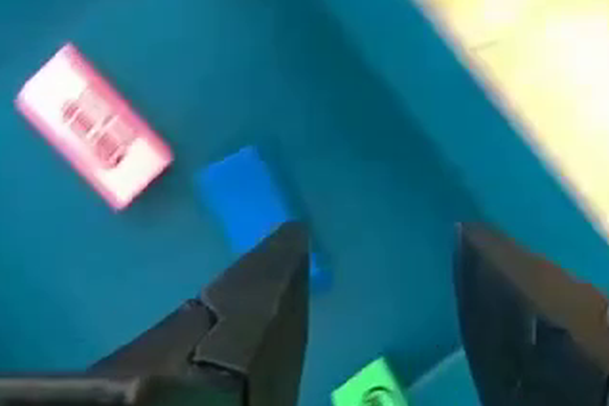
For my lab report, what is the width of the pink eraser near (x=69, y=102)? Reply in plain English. My estimate is 0.9 inches.
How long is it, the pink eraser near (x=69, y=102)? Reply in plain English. 1.9 inches or so.
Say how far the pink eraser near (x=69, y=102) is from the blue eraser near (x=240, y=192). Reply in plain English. It comes to 2.3 inches.
